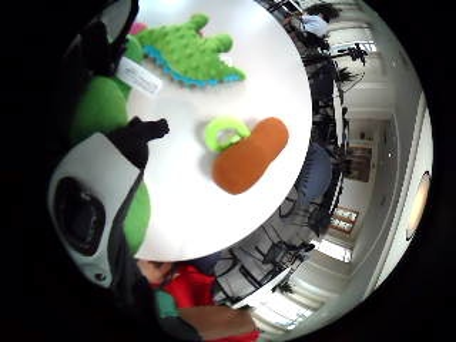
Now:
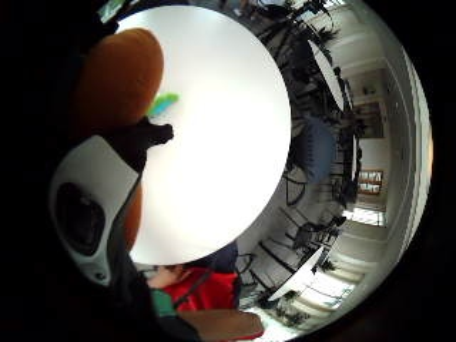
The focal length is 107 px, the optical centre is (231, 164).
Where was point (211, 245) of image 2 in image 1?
[220, 241]
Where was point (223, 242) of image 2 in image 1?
[231, 239]
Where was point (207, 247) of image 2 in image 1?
[215, 242]
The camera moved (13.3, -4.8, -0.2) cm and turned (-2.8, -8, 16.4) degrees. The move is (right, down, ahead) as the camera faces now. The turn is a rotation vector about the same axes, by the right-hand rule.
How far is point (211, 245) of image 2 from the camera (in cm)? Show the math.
In image 1: (220, 241)
Lens distortion: too large to triangulate
Depth by eye ≈ 28.7 cm
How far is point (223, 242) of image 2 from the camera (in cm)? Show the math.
In image 1: (231, 239)
Lens distortion: too large to triangulate
Depth by eye ≈ 30.1 cm
